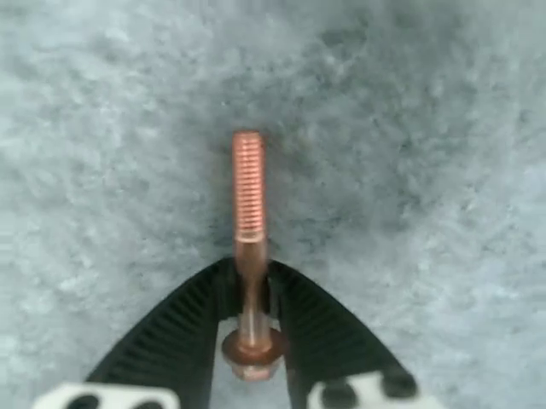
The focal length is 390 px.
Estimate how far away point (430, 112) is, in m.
0.104
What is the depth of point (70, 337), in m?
0.141
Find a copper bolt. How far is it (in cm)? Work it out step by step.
Location: (249, 197)
Endpoints: (252, 131), (252, 379)
Span in pixels = 379 - 131 = 248 px
Actual span ≈ 7.4 cm
Distance = focal length · actual span / span in pixels = 390 · 7.4 / 248 = 11.6 cm
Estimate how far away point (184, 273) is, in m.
0.128
